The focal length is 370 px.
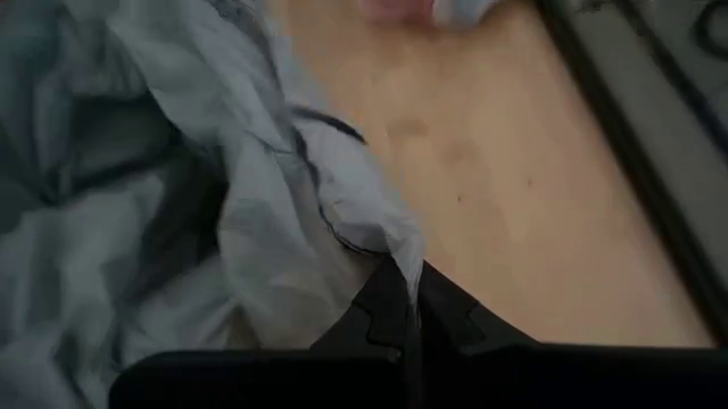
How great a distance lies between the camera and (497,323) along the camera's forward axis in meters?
0.065

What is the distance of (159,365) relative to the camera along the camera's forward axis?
0.116 ft

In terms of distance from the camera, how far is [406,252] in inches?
3.84

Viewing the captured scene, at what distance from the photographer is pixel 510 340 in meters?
0.058

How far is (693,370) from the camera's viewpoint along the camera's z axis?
1.35 inches

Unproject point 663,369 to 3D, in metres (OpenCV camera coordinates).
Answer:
(0.028, 0.015, 0.034)

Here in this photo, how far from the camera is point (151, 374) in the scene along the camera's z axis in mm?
36

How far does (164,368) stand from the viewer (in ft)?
0.116

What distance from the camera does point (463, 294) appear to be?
0.249ft

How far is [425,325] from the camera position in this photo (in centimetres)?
7.6
